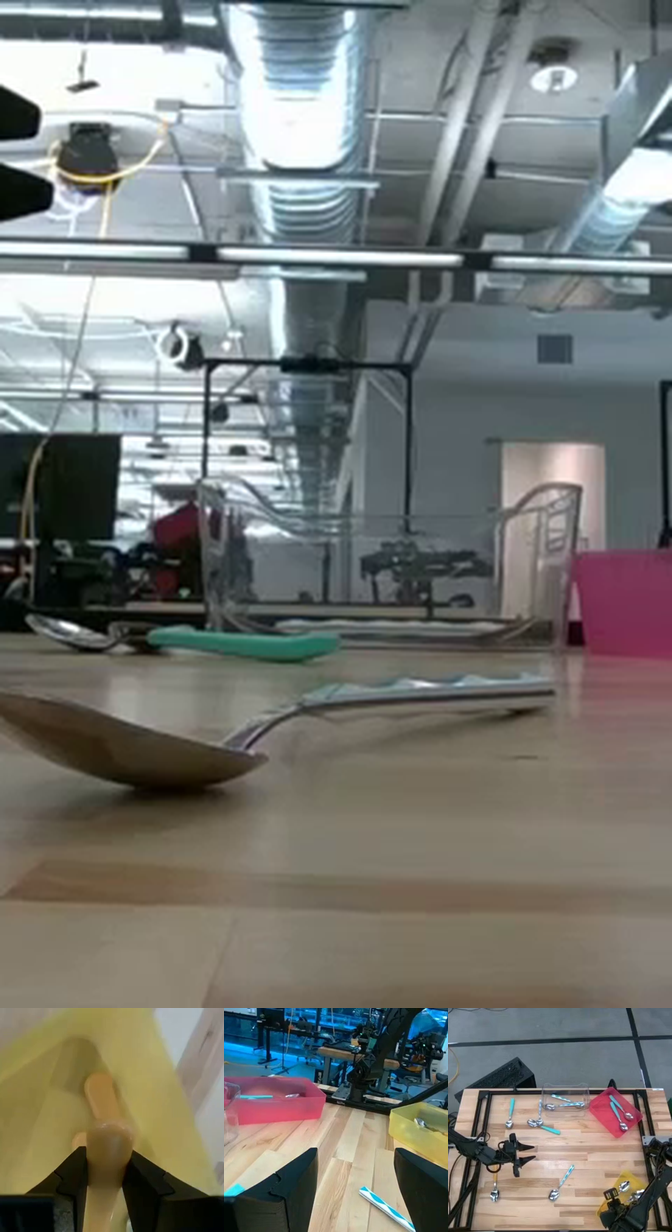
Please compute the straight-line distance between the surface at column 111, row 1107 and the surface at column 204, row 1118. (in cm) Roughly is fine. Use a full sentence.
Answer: The real-world distance between the surface at column 111, row 1107 and the surface at column 204, row 1118 is approximately 9 cm.
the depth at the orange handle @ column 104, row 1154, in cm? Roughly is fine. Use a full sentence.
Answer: Seen from the camera, the orange handle @ column 104, row 1154 lies at a depth of 8 cm.
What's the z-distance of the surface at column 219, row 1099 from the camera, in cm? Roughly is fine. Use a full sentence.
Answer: The surface at column 219, row 1099 lies at roughly 19 cm from the camera.
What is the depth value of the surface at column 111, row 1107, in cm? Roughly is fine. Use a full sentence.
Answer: From the viewpoint of this photo, the surface at column 111, row 1107 is 15 cm away.
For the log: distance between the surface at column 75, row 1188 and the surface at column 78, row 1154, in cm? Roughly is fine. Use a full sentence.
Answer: The straight-line distance between the surface at column 75, row 1188 and the surface at column 78, row 1154 is 3 cm.
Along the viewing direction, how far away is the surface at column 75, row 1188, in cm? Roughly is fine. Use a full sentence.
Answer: The surface at column 75, row 1188 has a depth from the camera of 6 cm.
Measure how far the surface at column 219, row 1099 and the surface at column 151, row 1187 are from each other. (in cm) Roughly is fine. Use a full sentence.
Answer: The distance from the surface at column 219, row 1099 to the surface at column 151, row 1187 is 15 cm.
